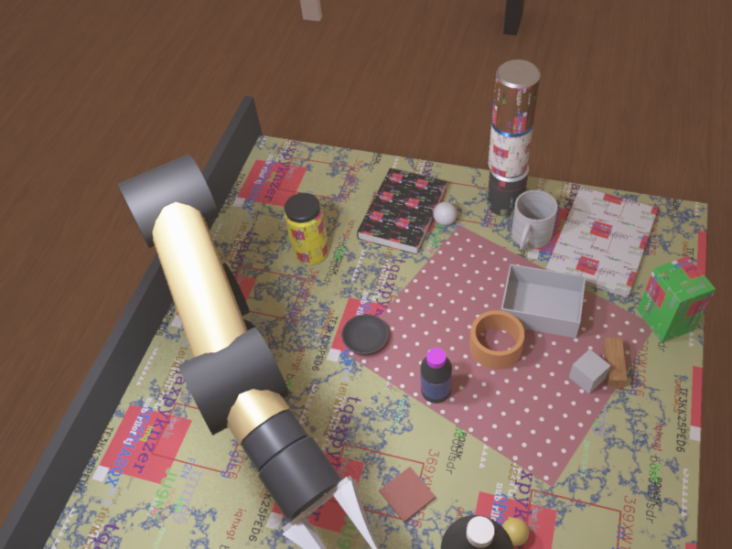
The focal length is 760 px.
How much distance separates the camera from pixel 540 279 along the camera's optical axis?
1399 millimetres

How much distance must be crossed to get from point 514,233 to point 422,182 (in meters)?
0.22

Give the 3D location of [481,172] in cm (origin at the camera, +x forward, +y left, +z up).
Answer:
(159.9, -24.5, 21.6)

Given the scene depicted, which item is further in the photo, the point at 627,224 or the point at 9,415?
the point at 9,415

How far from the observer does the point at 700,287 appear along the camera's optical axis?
1.24 m

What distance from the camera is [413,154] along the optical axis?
2697 millimetres

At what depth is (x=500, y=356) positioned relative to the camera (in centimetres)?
128.0

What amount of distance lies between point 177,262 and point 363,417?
0.48 m

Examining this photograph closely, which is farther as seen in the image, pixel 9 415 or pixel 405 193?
pixel 9 415

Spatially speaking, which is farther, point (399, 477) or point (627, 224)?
point (627, 224)

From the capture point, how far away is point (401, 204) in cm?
152.9

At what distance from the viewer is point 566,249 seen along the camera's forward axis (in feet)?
4.76

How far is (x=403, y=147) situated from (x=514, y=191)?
1305 millimetres

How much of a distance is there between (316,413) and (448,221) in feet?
1.53

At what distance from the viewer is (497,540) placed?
872mm

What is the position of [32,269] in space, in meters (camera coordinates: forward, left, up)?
(2.498, 1.102, 0.017)

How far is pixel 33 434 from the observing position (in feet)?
7.00
